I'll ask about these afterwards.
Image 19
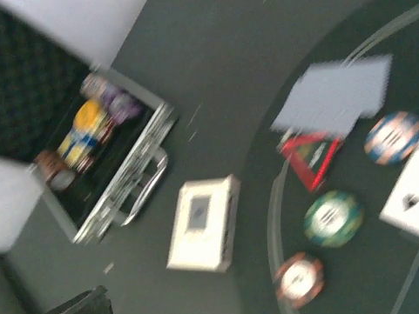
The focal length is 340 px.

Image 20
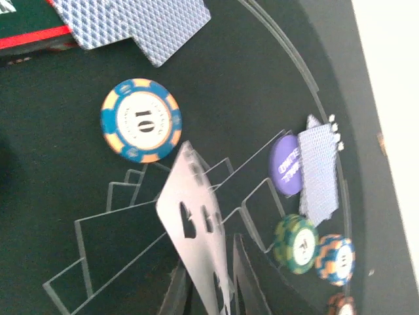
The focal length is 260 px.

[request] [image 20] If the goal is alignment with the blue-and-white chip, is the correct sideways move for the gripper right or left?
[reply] Left
